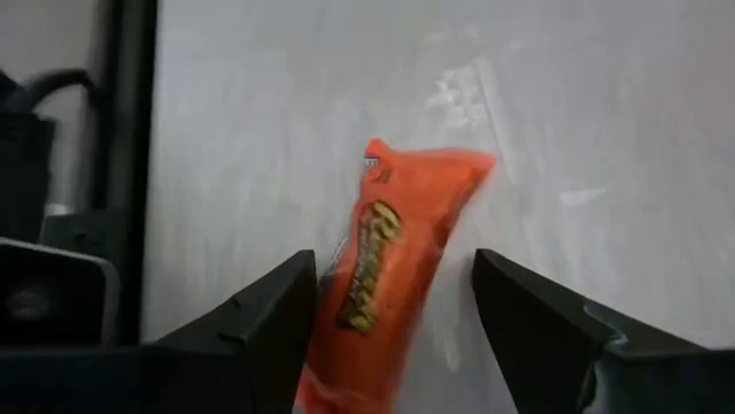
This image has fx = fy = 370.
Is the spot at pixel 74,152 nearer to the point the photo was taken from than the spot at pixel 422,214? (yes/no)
No
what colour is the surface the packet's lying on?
The surface is grey.
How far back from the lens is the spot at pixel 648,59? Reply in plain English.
That's 5in.
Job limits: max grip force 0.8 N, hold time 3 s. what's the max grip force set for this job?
0.8 N
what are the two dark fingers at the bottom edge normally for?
gripping and holding objects
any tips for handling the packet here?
Close gently across its narrow width so the wrapper and contents don't get crushed.
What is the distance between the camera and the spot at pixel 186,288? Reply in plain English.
The spot at pixel 186,288 sits about 4in away.
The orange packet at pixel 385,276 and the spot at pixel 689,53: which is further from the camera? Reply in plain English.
Farther: the spot at pixel 689,53
